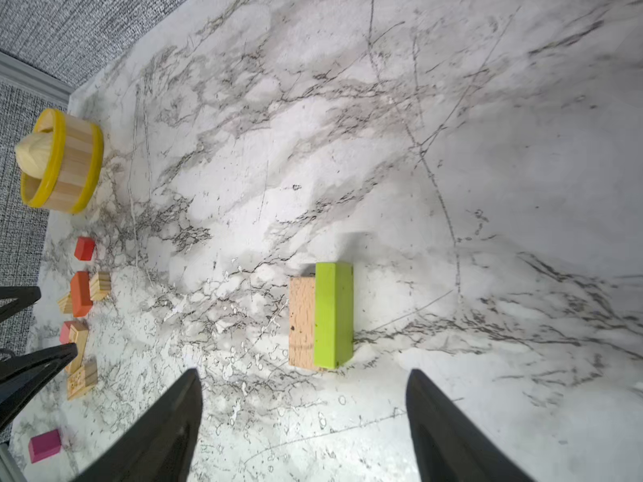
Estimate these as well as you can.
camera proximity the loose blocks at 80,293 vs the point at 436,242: the point at 436,242
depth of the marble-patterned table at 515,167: 6.1 in
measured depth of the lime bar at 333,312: 6.6 in
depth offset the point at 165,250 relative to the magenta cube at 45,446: -2.6 in
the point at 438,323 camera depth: 6.6 in
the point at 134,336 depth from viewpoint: 12.8 in
